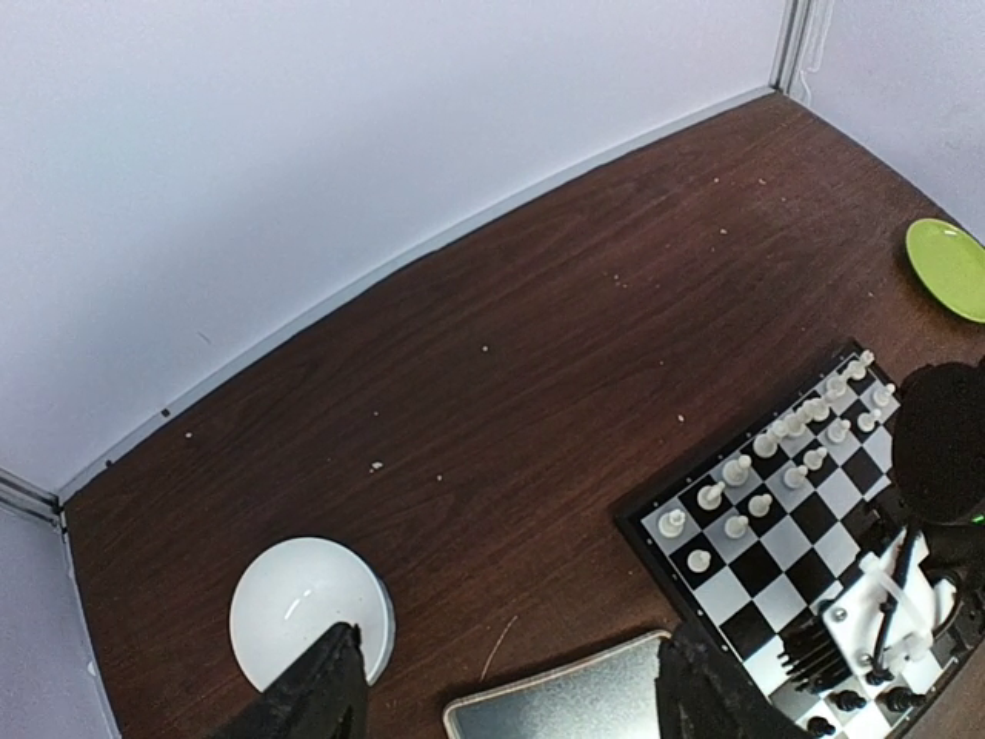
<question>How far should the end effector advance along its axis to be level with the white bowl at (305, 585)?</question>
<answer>185 millimetres</answer>
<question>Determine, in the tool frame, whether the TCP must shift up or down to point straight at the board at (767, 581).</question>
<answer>Down</answer>
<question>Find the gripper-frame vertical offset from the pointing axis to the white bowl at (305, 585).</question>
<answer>Down by 187 millimetres</answer>
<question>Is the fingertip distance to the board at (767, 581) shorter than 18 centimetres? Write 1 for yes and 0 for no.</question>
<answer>0</answer>
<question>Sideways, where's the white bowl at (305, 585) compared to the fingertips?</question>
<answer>Left by 149 millimetres</answer>
